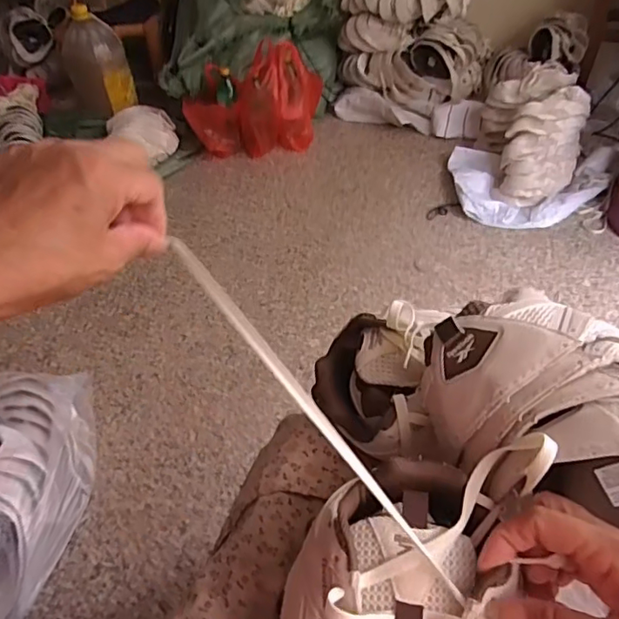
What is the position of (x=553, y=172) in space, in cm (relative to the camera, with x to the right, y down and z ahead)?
(64.0, -35.8, 145.1)

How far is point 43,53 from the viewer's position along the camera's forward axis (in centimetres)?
211.3

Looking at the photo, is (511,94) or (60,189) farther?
(511,94)

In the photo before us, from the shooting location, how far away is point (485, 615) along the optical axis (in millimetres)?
299

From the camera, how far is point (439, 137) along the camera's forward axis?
1.75 metres

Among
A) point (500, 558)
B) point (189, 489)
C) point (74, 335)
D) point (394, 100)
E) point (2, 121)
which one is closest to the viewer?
point (500, 558)

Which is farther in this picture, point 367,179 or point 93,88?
point 93,88

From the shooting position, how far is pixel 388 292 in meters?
1.26

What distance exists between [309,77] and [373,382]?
58.60 inches

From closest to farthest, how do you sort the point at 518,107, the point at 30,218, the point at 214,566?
the point at 30,218 → the point at 214,566 → the point at 518,107

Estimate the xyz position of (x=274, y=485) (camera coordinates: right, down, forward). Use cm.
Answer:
(-2.8, 14.2, 44.3)

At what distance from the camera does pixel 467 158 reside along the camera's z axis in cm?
158.4

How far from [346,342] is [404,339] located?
5.7 cm

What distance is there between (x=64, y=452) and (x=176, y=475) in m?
0.19

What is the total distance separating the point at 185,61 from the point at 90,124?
0.36 metres

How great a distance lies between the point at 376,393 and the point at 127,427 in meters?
0.71

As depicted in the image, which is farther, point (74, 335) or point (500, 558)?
point (74, 335)

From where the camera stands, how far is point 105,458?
0.96m

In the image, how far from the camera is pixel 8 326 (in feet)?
3.90

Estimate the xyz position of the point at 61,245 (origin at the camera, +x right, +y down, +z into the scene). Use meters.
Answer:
(-0.118, -0.030, 0.262)

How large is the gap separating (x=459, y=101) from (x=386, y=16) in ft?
1.15

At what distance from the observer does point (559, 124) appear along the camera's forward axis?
4.668ft

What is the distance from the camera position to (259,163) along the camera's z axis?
67.07 inches
